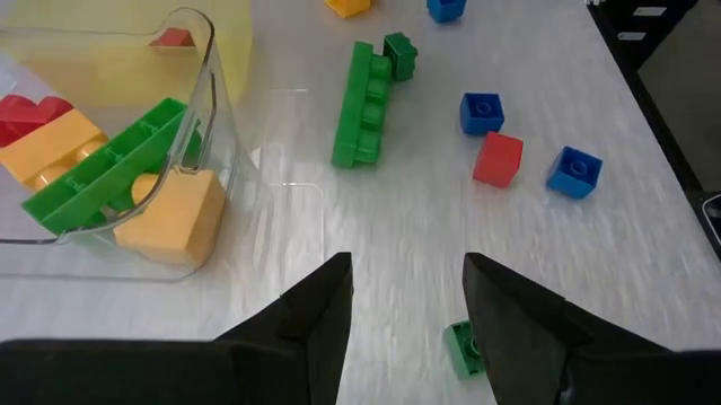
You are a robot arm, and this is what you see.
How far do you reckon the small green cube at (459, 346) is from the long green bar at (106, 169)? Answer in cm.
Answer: Going straight from the small green cube at (459, 346) to the long green bar at (106, 169) covers 27.9 cm.
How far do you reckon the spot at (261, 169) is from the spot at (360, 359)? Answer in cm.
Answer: Going straight from the spot at (261, 169) to the spot at (360, 359) covers 17.5 cm.
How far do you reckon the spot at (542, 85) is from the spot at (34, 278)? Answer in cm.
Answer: Going straight from the spot at (542, 85) to the spot at (34, 278) covers 47.5 cm.
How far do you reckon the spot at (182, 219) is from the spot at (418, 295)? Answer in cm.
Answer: Going straight from the spot at (182, 219) to the spot at (418, 295) covers 17.5 cm.
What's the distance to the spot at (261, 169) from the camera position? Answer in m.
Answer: The z-distance from the camera to the spot at (261, 169) is 0.317 m.
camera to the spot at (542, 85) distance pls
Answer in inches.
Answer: The spot at (542, 85) is at a depth of 14.8 in.
